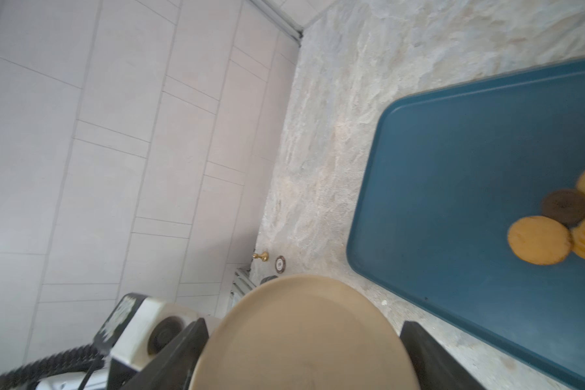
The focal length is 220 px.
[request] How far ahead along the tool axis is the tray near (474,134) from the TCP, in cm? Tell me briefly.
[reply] 21.8cm.
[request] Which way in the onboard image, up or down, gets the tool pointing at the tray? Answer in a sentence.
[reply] Camera frame says up.
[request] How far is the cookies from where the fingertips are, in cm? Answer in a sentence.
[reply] The gap is 25.0cm.
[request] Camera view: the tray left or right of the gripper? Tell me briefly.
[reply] Right, as far as I can tell.
